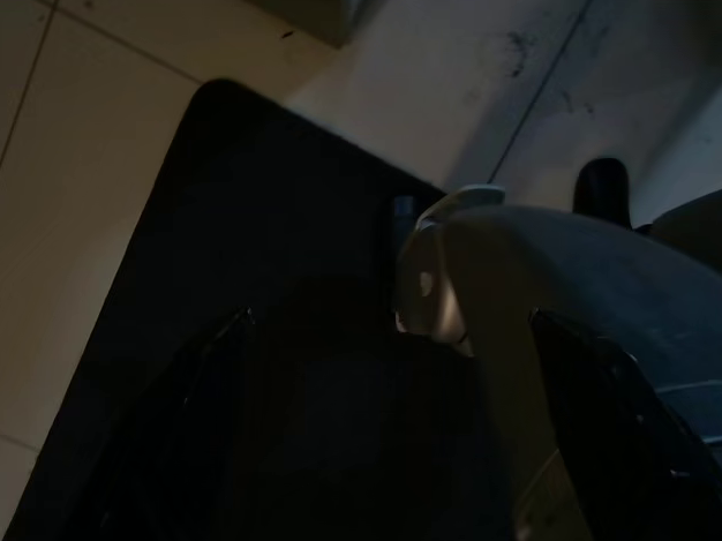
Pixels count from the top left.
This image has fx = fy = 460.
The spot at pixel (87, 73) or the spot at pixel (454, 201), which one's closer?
Pretty sure it's the spot at pixel (454, 201).
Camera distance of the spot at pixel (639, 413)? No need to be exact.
About 7 centimeters.
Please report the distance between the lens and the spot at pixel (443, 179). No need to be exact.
It's 62 centimeters away.
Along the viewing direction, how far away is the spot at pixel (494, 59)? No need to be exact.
I'd estimate 58 centimeters.
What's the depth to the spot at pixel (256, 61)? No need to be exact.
It's roughly 57 centimeters from the lens.
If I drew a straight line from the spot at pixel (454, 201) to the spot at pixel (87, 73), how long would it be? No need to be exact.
I get 51 centimeters.
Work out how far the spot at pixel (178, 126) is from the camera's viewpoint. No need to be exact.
Approximately 58 centimeters.
